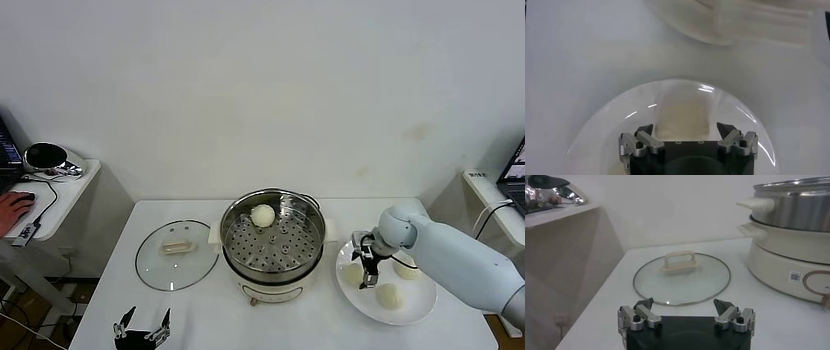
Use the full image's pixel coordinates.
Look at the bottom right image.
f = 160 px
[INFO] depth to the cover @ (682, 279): 0.44 meters.
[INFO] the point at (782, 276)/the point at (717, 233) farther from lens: The point at (717, 233).
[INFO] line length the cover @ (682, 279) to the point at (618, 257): 0.41 meters.
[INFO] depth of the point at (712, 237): 0.68 meters.
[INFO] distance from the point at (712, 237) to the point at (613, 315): 0.50 meters.
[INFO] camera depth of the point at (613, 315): 0.34 meters.
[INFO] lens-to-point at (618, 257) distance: 0.72 meters.
